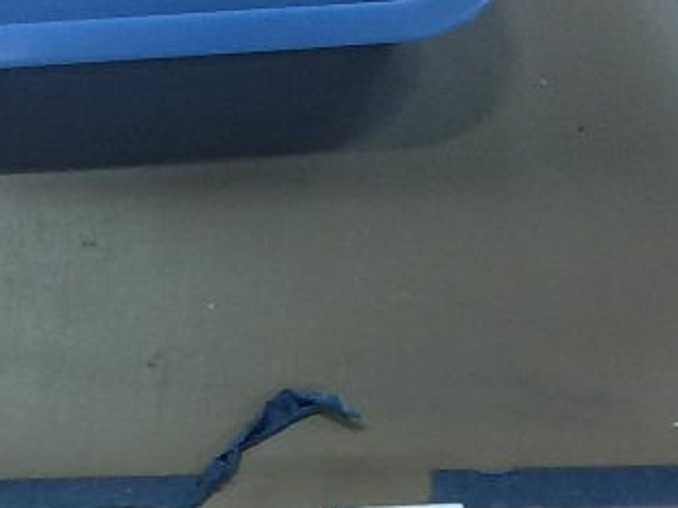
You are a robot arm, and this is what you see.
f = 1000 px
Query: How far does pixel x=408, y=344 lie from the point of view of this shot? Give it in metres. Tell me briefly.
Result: The camera sees pixel x=408, y=344 at a depth of 0.268 m.
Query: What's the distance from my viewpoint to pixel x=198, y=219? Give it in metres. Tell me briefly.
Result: Seen from the camera, pixel x=198, y=219 lies at a depth of 0.277 m.
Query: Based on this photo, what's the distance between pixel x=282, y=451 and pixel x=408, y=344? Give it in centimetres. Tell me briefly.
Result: distance from pixel x=282, y=451 to pixel x=408, y=344 is roughly 4.5 cm
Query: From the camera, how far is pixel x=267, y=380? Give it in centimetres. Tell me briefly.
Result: The depth of pixel x=267, y=380 is 25.8 cm.
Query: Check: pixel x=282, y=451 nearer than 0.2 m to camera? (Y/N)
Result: N
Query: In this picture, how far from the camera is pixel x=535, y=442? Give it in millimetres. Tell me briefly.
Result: Pixel x=535, y=442 sits 260 mm from the camera.
